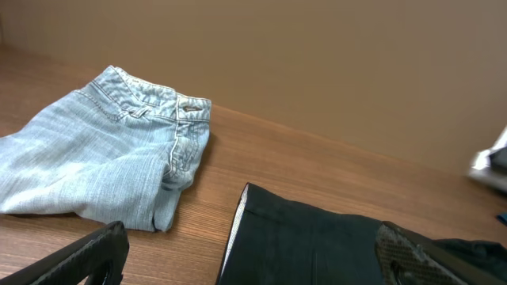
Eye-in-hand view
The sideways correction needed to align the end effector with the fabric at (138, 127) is 171 mm to the left.
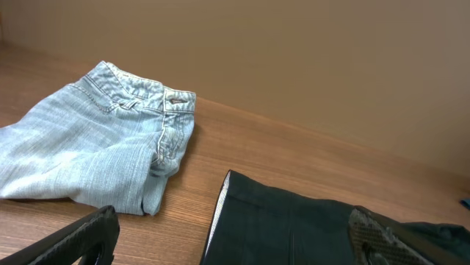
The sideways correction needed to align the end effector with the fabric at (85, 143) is 202 mm to the left.
